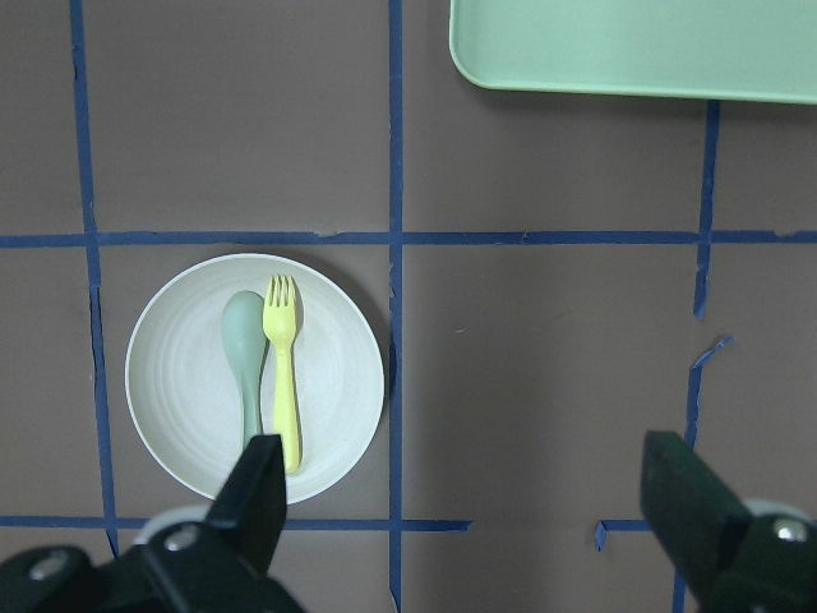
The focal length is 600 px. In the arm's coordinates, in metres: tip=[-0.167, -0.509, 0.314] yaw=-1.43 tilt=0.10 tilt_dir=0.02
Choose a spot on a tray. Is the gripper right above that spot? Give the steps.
Tray: at (724, 50)
Where the gripper would land: (437, 311)
Gap right in the picture ≈ 0.212 m
Gap up in the picture ≈ 0.193 m
Picture right, in the arm's axes = (cos(yaw), sin(yaw)) = (cos(-1.43), sin(-1.43)) = (0.140, -0.990)
Picture up, in the arm's axes = (-sin(yaw), cos(yaw)) = (0.990, 0.140)
Move = gap right × picture right + gap up × picture up = 0.212 × (0.140, -0.990) + 0.193 × (0.990, 0.140) = (0.221, -0.183) m
New position = tip + move = (-0.167, -0.509) + (0.221, -0.183) = (0.054, -0.692) m
Length of the move = √(0.221² + (-0.183)²) = 0.287 m
Lined up (within 0.02 m)? 0.287 ≥ 0.02, so no
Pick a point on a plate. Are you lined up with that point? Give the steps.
Plate: at (180, 383)
Where the gripper would land: (437, 311)
Gap right in the picture ≈ -0.205 m
Gap up in the picture ≈ -0.055 m
Picture right, in the arm's axes = (cos(yaw), sin(yaw)) = (cos(-1.43), sin(-1.43)) = (0.140, -0.990)
Picture up, in the arm's axes = (-sin(yaw), cos(yaw)) = (0.990, 0.140)
Move = gap right × picture right + gap up × picture up = -0.205 × (0.140, -0.990) + (-0.055) × (0.990, 0.140) = (-0.083, 0.195) m
New position = tip + move = (-0.167, -0.509) + (-0.083, 0.195) = (-0.250, -0.314) m
Length of the move = √((-0.083)² + 0.195²) = 0.212 m
Lined up (within 0.02 m)? 0.212 ≥ 0.02, so no
